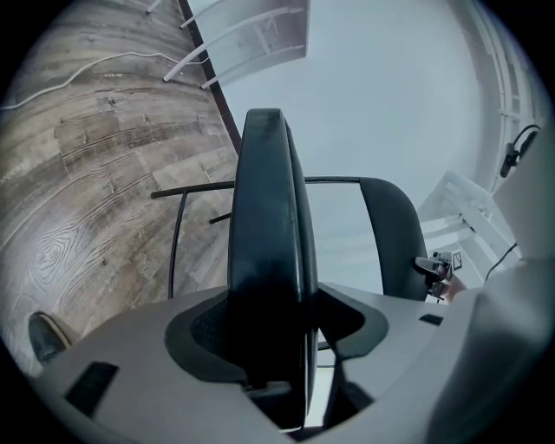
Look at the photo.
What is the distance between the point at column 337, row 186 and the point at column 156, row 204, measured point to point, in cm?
Measured in 3D, the distance from the point at column 337, row 186 to the point at column 156, row 204 is 121.2 cm.
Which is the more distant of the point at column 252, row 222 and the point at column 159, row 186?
Of the point at column 252, row 222 and the point at column 159, row 186, the camera is farther from the point at column 159, row 186.
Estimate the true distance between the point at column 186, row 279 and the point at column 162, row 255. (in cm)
The vector from the point at column 186, row 279 to the point at column 162, row 255 has a length of 15.3 cm.
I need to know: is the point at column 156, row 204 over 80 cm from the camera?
No.
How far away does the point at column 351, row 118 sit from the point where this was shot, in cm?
The distance between the lens and the point at column 351, row 118 is 73.1 cm.
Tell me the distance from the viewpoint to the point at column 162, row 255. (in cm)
The point at column 162, row 255 is at a depth of 39.6 cm.
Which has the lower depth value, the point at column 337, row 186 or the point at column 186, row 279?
The nearer to the camera, of the point at column 337, row 186 and the point at column 186, row 279, is the point at column 186, row 279.
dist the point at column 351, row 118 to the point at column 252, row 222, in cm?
The point at column 351, row 118 and the point at column 252, row 222 are 113.5 cm apart.
